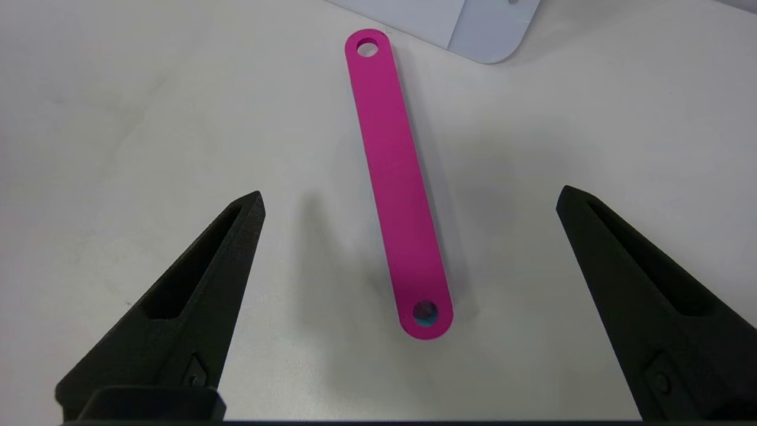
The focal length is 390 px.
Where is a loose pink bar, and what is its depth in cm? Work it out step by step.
Pixel: (397, 184)
Opposite edges: (367, 29), (431, 339)
Size in pixels = sqrt((431 - 367)^2 + (339 - 29)^2) = 317 px
True size ≈ 13.0 cm
Depth = focal length * true size / size in pixels = 390 * 13.0 / 317 = 16.0 cm
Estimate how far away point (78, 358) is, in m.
0.15
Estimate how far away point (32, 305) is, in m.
0.16
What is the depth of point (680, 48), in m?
0.17
